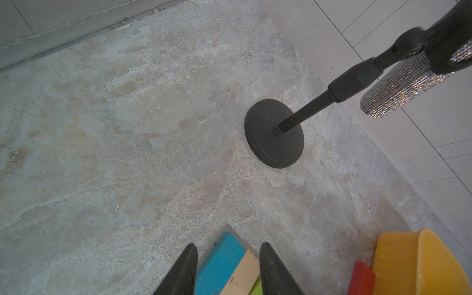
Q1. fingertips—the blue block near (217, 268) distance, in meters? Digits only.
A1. 0.105

